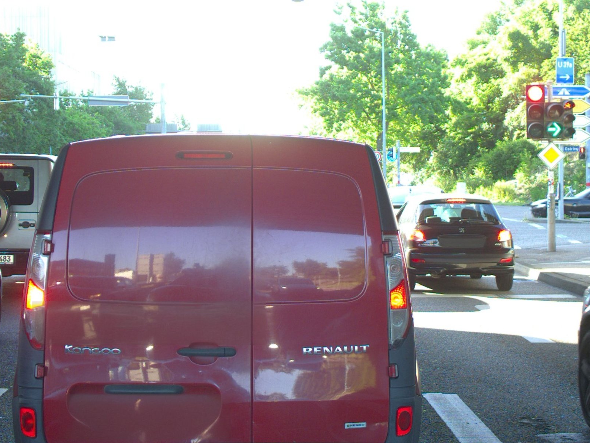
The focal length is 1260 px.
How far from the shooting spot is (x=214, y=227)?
508 centimetres

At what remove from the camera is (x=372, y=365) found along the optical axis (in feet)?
16.8

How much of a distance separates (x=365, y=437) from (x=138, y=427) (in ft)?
3.01

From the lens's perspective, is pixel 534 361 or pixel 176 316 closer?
pixel 176 316

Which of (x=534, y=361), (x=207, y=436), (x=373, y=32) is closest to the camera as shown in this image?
(x=207, y=436)

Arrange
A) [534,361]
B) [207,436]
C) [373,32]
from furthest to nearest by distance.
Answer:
[373,32], [534,361], [207,436]

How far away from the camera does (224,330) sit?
507 centimetres

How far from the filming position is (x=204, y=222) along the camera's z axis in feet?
16.7

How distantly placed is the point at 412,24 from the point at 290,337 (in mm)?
68762

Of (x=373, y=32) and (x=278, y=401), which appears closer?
(x=278, y=401)

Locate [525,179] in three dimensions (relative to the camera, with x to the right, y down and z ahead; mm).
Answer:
(14017, -2537, 77085)

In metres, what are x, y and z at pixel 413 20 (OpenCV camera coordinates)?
(6.76, -11.34, 72.03)

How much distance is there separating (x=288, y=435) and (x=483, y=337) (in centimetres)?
835

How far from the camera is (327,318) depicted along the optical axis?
201 inches

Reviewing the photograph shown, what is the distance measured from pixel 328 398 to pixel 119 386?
0.84m

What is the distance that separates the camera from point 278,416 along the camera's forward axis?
5.08 meters

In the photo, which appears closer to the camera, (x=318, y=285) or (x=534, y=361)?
(x=318, y=285)

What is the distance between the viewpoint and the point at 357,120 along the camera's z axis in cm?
7462

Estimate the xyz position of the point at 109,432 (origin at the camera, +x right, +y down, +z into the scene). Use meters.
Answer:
(-0.74, 0.84, 5.05)

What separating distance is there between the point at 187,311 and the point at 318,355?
1.83 ft

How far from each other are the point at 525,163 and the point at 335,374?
74.5 meters

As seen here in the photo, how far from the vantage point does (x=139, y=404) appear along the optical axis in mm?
5066

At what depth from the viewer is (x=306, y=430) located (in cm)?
508
